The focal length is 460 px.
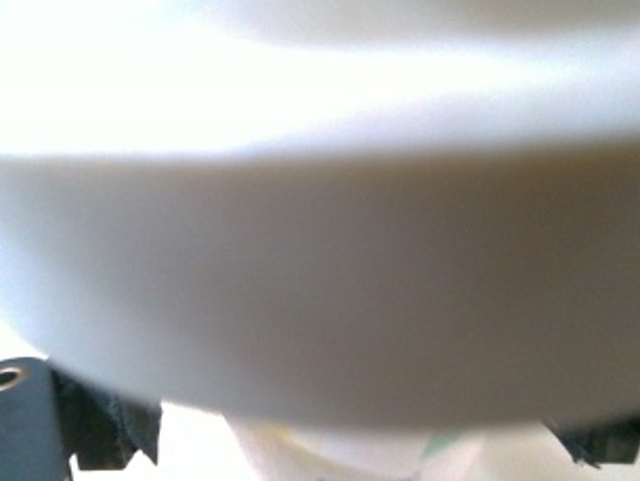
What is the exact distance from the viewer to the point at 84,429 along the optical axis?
67mm

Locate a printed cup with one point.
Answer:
[349, 463]

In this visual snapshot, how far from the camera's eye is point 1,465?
0.159 feet

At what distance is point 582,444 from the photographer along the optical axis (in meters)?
0.076

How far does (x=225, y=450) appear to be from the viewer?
0.204 m

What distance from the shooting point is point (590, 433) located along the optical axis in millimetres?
75
